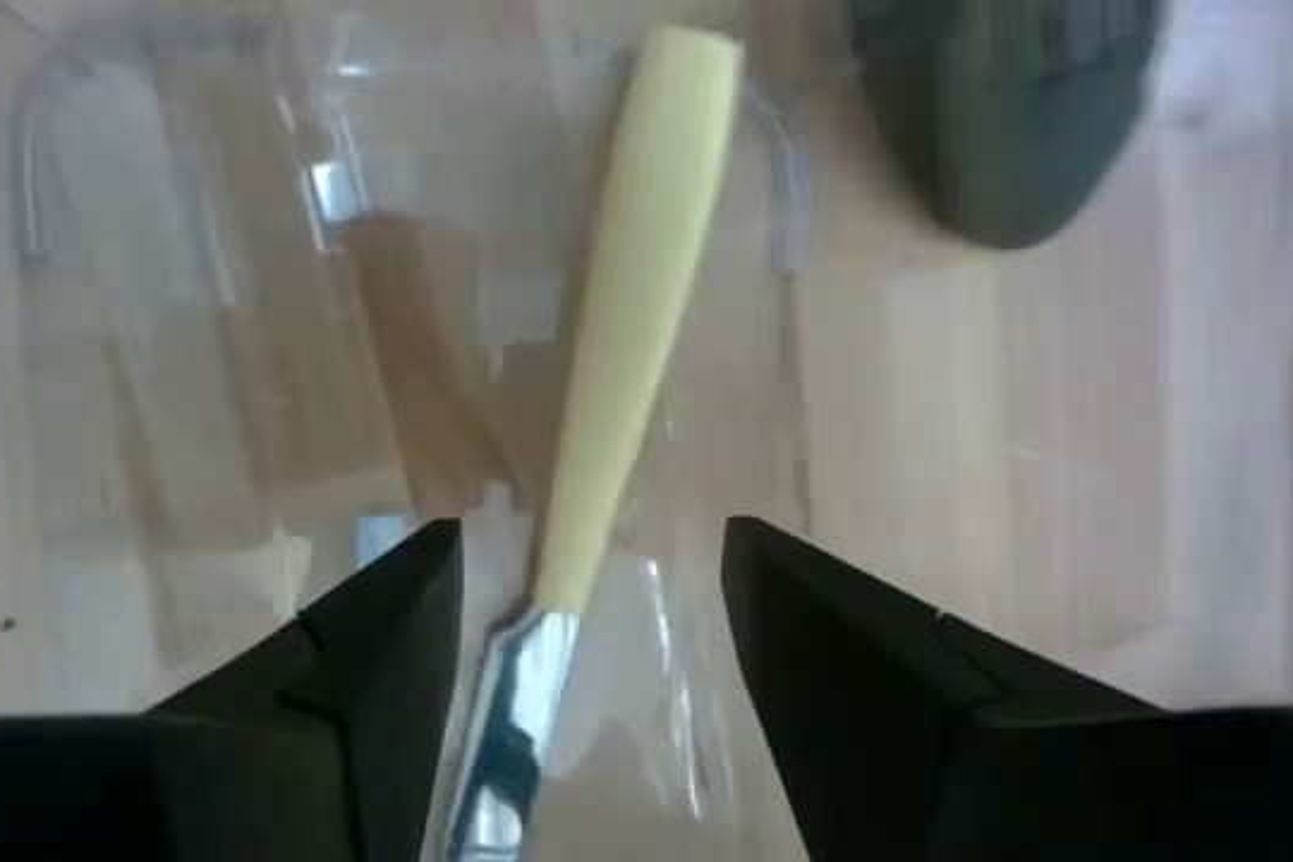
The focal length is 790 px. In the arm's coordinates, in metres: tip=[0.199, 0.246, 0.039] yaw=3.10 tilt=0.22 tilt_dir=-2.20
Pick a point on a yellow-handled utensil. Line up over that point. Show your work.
Yellow-handled utensil: at (611, 360)
Where the gripper would land: (564, 485)
Gap right in the picture ≈ 0.008 m
Gap up in the picture ≈ 0.024 m
Picture right, in the arm's axes = (cos(yaw), sin(yaw)) = (cos(3.10), sin(3.10)) = (-0.999, 0.042)
Picture up, in the arm's axes = (-sin(yaw), cos(yaw)) = (-0.042, -0.999)
Move = gap right × picture right + gap up × picture up = 0.008 × (-0.999, 0.042) + 0.024 × (-0.042, -0.999) = (-0.009, -0.024) m
New position = tip + move = (0.199, 0.246) + (-0.009, -0.024) = (0.190, 0.222) m
Length of the move = √((-0.009)² + (-0.024)²) = 0.026 m
Lined up before the move (within 0.02 m)? 0.026 ≥ 0.02, so no
